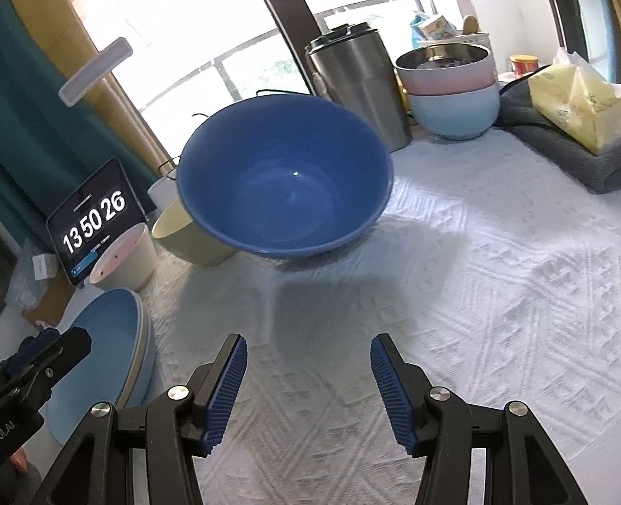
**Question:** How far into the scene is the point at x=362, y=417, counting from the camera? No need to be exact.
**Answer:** The point at x=362, y=417 sits about 13 centimeters away.

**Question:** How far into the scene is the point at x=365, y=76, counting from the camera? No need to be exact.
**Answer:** The point at x=365, y=76 sits about 25 centimeters away.

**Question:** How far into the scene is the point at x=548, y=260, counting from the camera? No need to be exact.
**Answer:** The point at x=548, y=260 sits about 13 centimeters away.

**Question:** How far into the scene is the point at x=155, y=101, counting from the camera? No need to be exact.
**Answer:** The point at x=155, y=101 sits about 157 centimeters away.

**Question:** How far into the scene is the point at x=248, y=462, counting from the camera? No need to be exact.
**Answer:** The point at x=248, y=462 sits about 13 centimeters away.

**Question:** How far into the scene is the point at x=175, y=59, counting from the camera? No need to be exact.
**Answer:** The point at x=175, y=59 sits about 141 centimeters away.

